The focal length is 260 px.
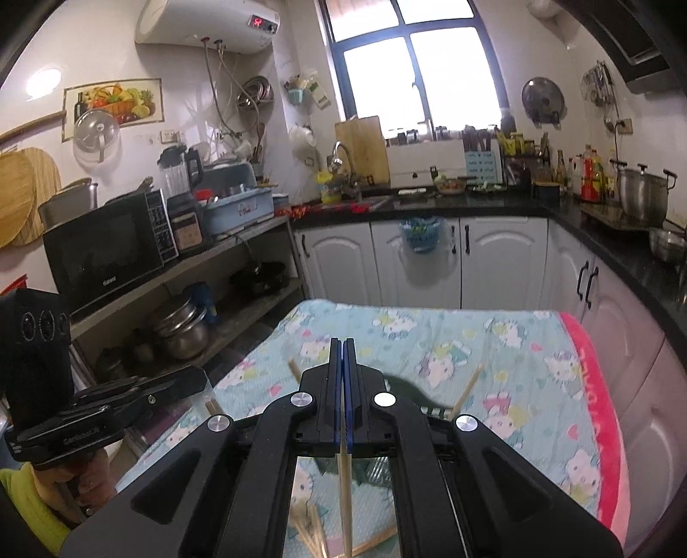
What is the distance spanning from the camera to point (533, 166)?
1.06 meters

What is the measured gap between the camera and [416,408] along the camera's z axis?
76mm

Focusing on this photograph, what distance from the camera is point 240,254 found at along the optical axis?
1.50 metres

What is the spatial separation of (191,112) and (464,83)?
1.65 metres

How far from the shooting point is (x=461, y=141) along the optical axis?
129.5 cm

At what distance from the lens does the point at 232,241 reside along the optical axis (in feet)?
3.29

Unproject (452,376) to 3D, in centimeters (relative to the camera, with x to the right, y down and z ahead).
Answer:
(20.3, 17.3, 42.8)

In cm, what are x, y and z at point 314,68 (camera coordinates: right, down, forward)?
(-18.6, -150.2, 140.7)

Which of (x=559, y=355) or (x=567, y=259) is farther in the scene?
(x=567, y=259)

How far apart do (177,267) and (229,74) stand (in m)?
1.14

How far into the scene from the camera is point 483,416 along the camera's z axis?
0.33 metres

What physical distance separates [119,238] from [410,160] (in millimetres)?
1559

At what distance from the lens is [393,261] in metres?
1.22

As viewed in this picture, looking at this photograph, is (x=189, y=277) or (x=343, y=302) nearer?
(x=189, y=277)

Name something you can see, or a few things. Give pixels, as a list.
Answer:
- chopstick [344, 493]

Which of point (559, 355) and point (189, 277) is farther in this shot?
point (189, 277)

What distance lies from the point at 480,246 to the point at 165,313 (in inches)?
50.45

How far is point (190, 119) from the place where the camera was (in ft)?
3.50
